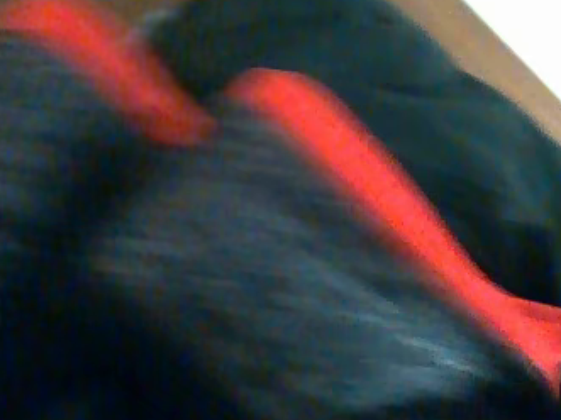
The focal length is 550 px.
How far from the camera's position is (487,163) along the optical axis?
6.85 inches

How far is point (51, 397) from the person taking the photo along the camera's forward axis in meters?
0.088

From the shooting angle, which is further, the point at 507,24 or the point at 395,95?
the point at 507,24

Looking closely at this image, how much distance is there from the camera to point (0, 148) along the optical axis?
0.092 metres

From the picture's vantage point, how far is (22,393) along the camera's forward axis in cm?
8.8

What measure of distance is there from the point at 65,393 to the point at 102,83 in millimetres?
51

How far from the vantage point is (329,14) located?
0.174 metres

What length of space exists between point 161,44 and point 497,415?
115 mm

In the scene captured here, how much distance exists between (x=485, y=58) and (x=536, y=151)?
0.551 feet

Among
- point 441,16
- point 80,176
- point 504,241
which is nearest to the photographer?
point 80,176

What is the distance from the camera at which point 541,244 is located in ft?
0.571

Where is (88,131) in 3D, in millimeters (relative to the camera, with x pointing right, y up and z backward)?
(-31, 13, -94)

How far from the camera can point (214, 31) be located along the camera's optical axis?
150mm

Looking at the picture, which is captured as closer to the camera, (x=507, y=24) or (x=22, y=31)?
(x=22, y=31)

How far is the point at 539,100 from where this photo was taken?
1.215ft

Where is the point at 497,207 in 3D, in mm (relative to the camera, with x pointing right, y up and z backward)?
(68, 1, -167)

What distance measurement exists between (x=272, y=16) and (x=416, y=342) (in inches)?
4.32

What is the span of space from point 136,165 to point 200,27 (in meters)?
0.070

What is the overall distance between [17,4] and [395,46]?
0.456 feet

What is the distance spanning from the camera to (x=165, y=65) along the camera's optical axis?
0.455 ft

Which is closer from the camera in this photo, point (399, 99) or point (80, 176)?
point (80, 176)

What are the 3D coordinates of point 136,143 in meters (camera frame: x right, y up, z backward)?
(-0.024, 0.011, -0.095)

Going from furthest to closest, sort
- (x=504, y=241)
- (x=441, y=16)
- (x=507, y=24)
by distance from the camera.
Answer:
(x=507, y=24) > (x=441, y=16) > (x=504, y=241)
